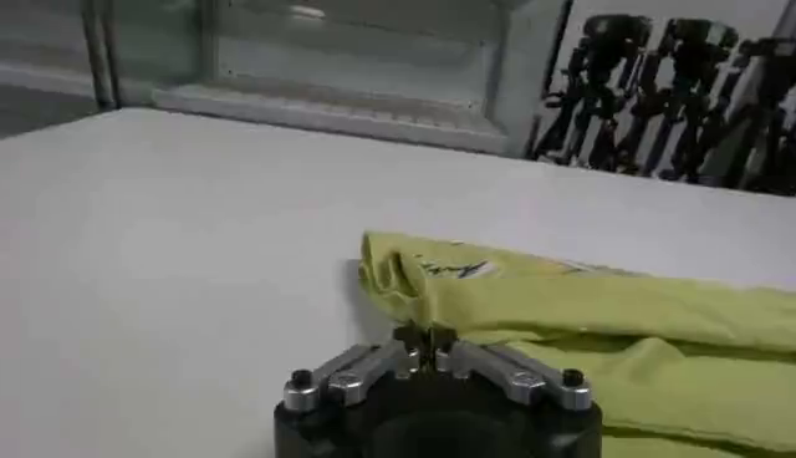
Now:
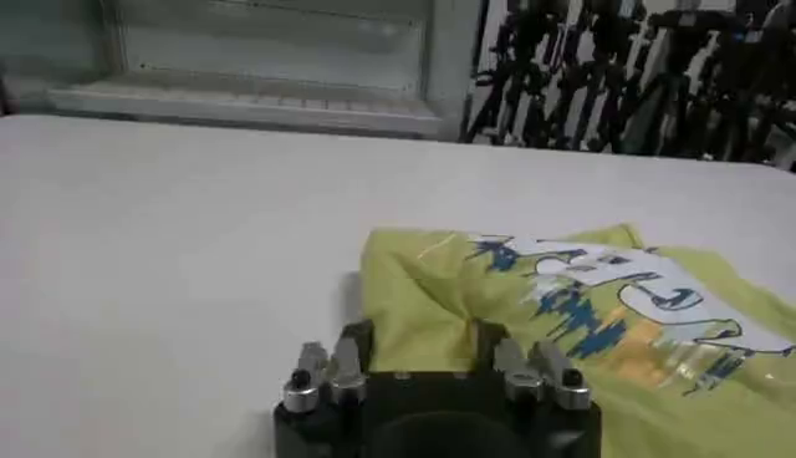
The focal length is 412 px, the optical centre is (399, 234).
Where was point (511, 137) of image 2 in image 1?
[577, 161]
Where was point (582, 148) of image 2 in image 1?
[653, 177]
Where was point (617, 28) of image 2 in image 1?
[702, 54]
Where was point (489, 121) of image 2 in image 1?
[555, 143]
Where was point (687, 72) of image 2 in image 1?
[782, 105]
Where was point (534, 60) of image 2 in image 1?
[608, 84]
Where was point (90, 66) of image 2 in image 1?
[186, 71]
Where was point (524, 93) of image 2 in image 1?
[594, 117]
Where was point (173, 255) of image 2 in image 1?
[248, 237]
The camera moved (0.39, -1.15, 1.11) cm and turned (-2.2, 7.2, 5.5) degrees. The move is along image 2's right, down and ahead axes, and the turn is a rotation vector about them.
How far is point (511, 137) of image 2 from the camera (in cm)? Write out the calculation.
Match in image 1: (577, 161)
Lens distortion: small
Without the rotation = (577, 161) rotated by (2.2, -7.2, -5.5) degrees = (512, 134)
Disparity in y = 134 - 137 = -3 px, too small to triangulate
Estimated depth: about 117.9 cm
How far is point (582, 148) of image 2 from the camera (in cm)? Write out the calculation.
Match in image 1: (653, 177)
Lens distortion: small
Without the rotation = (653, 177) rotated by (2.2, -7.2, -5.5) degrees = (581, 145)
Disparity in y = 145 - 148 = -3 px, too small to triangulate
Estimated depth: about 135.5 cm
